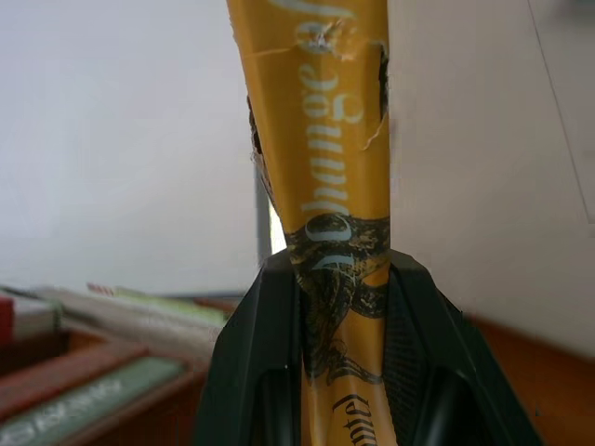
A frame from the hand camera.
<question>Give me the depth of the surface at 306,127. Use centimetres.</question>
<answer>Its depth is about 5.9 centimetres.</answer>
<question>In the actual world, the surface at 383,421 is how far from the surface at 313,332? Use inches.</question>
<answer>1.1 inches</answer>
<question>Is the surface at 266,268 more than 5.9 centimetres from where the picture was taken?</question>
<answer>yes</answer>
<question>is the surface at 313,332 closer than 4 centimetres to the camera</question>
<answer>no</answer>
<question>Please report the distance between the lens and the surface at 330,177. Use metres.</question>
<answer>Its depth is about 0.061 metres.</answer>
